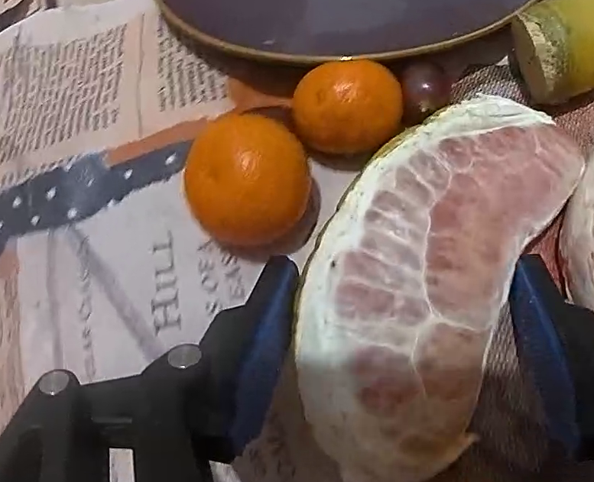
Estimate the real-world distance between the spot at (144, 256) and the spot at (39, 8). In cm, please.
Looks like 15.5 cm.
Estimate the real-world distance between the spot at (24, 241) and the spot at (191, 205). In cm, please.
Looks like 7.5 cm.
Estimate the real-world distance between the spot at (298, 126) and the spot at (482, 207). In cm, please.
Looks like 5.9 cm.
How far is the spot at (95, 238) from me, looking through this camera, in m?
Close to 0.150 m.
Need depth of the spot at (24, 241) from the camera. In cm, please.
15.1 cm from the camera.
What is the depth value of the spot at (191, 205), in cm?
Depth: 12.9 cm.
